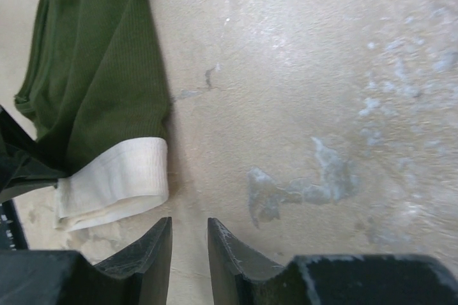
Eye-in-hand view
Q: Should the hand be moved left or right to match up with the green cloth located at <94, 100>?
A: left
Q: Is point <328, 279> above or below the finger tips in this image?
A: below
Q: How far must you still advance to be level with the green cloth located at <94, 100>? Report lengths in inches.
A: 3.6
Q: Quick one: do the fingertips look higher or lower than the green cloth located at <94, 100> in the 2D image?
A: lower
